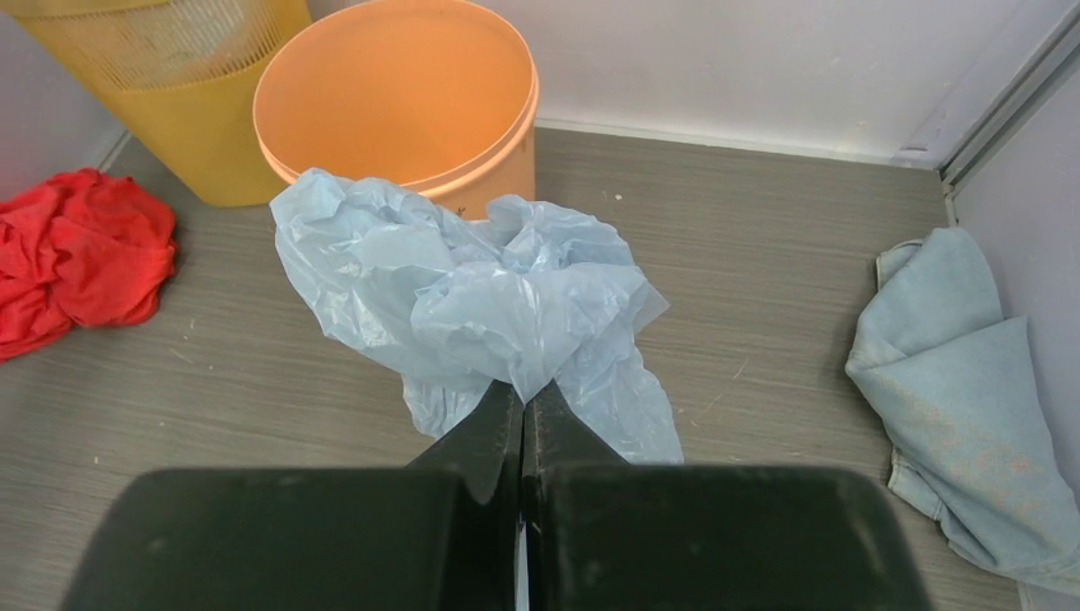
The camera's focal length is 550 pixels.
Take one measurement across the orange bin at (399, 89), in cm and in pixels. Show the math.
Actual size ≈ 23.3 cm
Opposite edges: (255, 101), (534, 112)
Size in the image = √((534 − 255)² + (112 − 101)²) = 279 px
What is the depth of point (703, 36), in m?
0.630
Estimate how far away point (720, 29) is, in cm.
62.1
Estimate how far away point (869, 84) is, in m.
0.639
